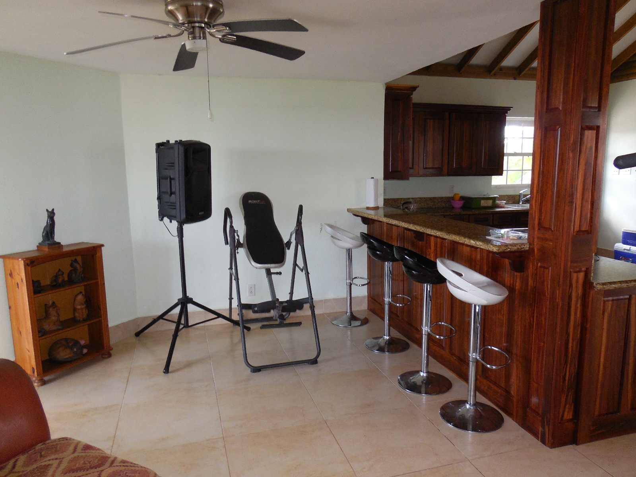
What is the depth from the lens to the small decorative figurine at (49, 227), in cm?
344.2
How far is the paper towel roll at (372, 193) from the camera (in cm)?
469.4
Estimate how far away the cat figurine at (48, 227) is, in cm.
344.2
